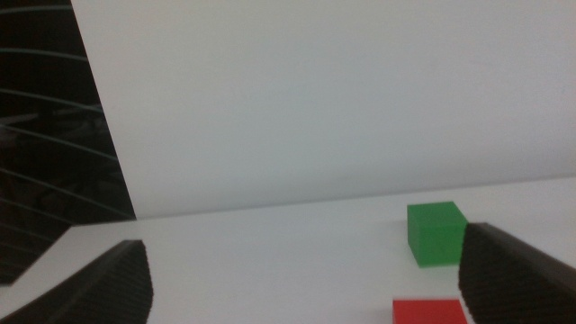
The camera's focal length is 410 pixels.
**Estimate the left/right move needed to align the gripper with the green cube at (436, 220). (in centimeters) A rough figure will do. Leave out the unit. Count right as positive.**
+15

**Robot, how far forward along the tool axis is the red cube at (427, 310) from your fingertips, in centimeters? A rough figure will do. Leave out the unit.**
16

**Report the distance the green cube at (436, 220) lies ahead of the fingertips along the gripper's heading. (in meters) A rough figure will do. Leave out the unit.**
0.27

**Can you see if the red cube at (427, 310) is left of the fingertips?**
No.

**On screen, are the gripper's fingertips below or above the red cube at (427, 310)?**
Above.

